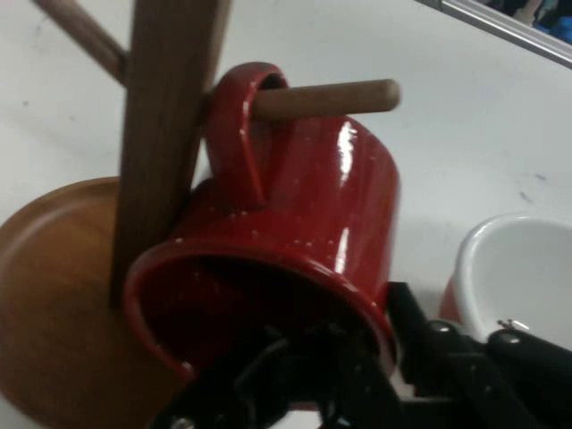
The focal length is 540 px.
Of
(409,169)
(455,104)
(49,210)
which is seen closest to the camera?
(49,210)

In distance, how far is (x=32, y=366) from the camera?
23.9cm

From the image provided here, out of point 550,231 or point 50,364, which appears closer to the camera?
point 50,364

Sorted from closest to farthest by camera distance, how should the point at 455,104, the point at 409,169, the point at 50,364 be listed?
1. the point at 50,364
2. the point at 409,169
3. the point at 455,104

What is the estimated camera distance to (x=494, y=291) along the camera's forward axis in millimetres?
342

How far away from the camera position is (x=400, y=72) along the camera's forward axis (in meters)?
0.520

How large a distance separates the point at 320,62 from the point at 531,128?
21.5 centimetres

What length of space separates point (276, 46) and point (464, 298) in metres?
0.298

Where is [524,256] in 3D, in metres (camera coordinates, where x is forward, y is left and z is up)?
(0.338, -0.147, -0.026)

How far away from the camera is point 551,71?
619mm

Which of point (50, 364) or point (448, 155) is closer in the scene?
point (50, 364)

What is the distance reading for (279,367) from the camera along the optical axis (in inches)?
5.22

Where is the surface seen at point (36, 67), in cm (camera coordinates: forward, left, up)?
(37.6, 17.2, 10.1)

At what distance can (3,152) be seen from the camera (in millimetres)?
323

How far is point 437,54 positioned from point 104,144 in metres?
0.370

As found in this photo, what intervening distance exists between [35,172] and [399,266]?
0.768ft

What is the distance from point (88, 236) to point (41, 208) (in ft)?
0.091

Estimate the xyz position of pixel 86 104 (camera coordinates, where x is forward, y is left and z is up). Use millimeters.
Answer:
(368, 135, 74)

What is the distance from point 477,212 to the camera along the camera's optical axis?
41.9cm

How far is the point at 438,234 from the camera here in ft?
1.281

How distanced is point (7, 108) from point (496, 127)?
40.6 centimetres

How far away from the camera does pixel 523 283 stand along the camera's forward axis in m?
0.348

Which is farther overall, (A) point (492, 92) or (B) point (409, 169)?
(A) point (492, 92)
